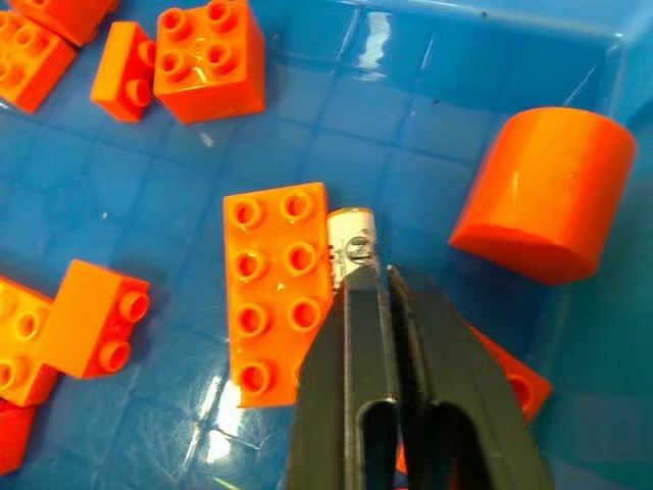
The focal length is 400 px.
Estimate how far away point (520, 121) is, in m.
0.102
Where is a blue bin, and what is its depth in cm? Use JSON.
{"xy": [391, 94], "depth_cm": 13.9}
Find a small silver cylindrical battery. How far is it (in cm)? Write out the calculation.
Pixel: (352, 230)
Edges: (329, 250), (376, 246)
Apparent size = √((376 - 329)² + (250 - 246)²) = 47 px
Physical size ≈ 1.4 cm
Distance from the camera = focal length × physical size / apparent size = 400 × 1.4 / 47 = 11.9 cm
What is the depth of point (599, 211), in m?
0.093
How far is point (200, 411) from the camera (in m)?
0.127
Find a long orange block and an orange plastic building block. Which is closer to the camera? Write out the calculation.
Long orange block: at (126, 71), depth ≈ 14.5 cm
Orange plastic building block: at (280, 293), depth ≈ 11.8 cm
Comparison: 11.8 < 14.5
Answer: orange plastic building block
